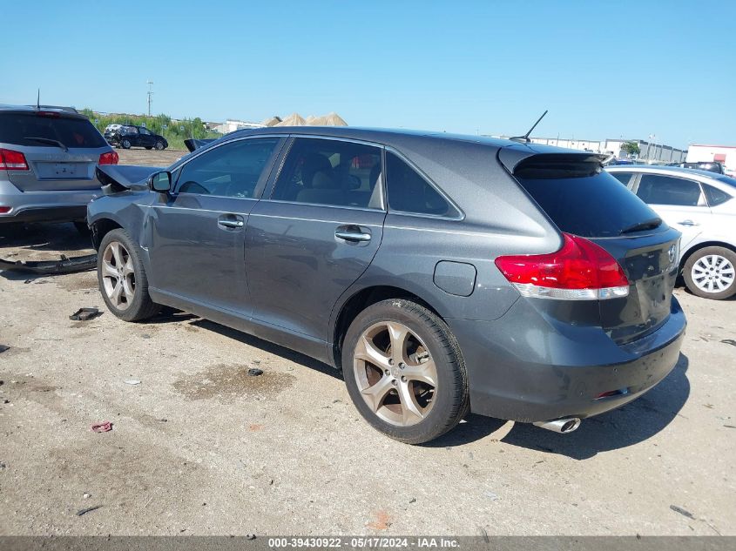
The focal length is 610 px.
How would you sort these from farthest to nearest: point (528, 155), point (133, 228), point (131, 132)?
point (131, 132) → point (133, 228) → point (528, 155)

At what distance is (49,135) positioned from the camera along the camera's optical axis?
758cm

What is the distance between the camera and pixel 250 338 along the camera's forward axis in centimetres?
522

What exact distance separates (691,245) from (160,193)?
6.69 meters

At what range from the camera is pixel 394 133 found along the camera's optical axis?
3801 mm

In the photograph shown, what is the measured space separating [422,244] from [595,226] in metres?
0.91

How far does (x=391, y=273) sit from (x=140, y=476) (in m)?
1.67

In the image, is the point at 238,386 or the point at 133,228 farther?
the point at 133,228

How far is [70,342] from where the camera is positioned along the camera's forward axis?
16.3ft

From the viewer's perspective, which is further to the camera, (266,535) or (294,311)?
(294,311)

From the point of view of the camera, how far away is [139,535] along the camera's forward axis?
2.66 meters

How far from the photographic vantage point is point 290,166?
423cm

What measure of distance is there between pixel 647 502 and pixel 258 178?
3.13m

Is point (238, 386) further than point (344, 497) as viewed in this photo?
Yes

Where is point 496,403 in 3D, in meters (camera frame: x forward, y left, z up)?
(3.16, -0.66, -0.66)

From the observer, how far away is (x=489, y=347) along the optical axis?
10.2 feet

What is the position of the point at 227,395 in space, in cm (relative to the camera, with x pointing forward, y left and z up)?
(410, 94, -80)

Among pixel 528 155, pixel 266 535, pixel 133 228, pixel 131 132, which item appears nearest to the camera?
pixel 266 535

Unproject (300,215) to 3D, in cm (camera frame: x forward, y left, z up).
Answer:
(396, 44, 39)

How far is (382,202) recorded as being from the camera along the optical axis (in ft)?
11.9

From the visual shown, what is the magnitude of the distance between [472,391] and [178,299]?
2670 mm

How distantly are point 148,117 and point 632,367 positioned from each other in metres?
73.0

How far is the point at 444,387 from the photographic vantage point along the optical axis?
3.27 metres
